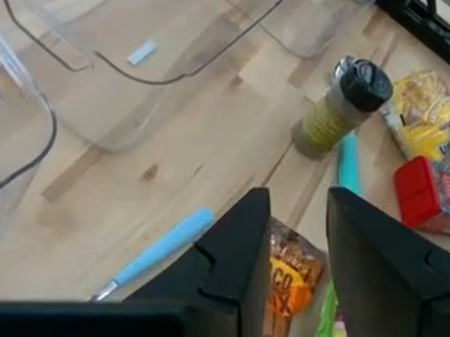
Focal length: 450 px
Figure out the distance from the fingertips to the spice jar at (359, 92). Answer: 11.3 in
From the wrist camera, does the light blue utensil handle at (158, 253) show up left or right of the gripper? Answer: left
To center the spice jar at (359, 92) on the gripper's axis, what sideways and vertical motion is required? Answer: 2.9 in right, then 1.9 in down
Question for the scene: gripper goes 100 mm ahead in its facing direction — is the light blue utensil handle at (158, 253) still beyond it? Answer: yes
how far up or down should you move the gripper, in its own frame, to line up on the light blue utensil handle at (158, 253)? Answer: 5.6 in down
